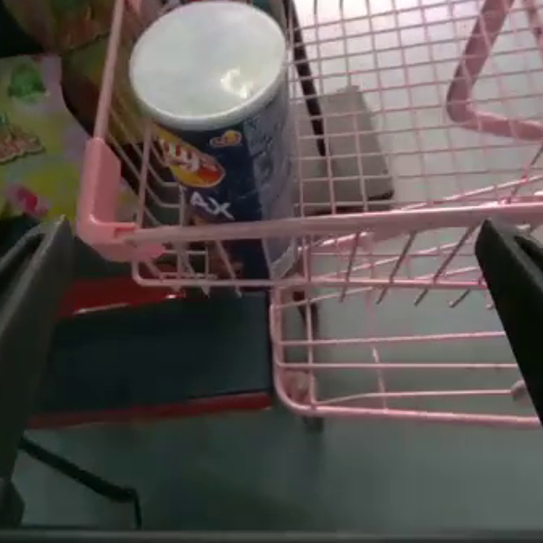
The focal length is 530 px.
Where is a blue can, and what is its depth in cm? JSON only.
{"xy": [210, 52], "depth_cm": 22.8}
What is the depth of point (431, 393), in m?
0.86
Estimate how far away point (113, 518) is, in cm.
94.2
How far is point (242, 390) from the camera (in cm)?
87.6
